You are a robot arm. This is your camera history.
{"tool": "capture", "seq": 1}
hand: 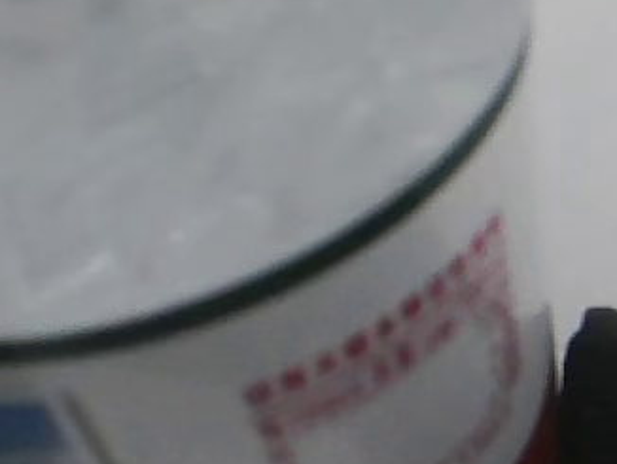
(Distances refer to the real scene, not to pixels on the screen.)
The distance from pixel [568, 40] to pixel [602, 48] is 11 millimetres.
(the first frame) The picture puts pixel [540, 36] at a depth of 282 millimetres.
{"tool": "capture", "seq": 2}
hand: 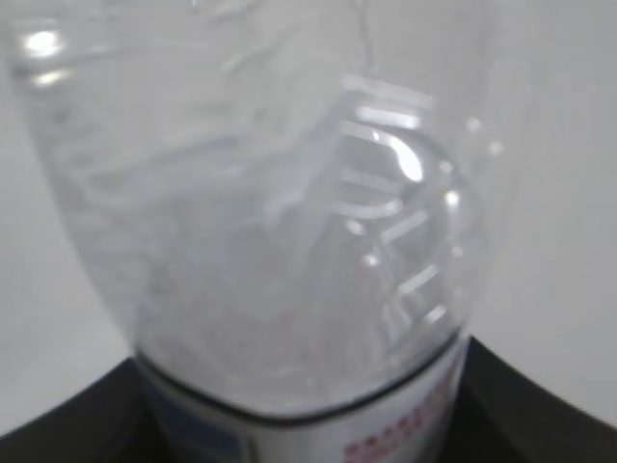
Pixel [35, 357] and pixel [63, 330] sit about 25 millimetres from each other.
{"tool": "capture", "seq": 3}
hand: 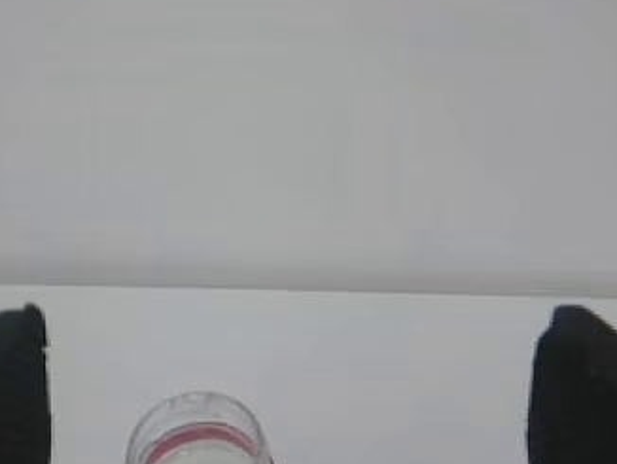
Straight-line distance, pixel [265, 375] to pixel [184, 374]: 43 millimetres.
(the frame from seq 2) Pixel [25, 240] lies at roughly 281 millimetres from the camera.
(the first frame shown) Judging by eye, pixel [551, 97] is 260 millimetres from the camera.
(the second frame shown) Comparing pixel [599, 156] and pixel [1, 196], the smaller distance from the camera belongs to pixel [1, 196].
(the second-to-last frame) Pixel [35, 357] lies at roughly 282 millimetres from the camera.
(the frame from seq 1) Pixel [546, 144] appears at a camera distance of 246 millimetres.
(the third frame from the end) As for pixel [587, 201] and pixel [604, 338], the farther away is pixel [587, 201].
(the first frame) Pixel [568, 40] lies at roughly 277 millimetres from the camera.
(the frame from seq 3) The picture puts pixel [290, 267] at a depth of 552 millimetres.
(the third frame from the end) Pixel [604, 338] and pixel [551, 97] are 173 millimetres apart.
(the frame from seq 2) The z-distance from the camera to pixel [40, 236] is 291 millimetres.
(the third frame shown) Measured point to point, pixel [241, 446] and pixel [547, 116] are 324 millimetres apart.
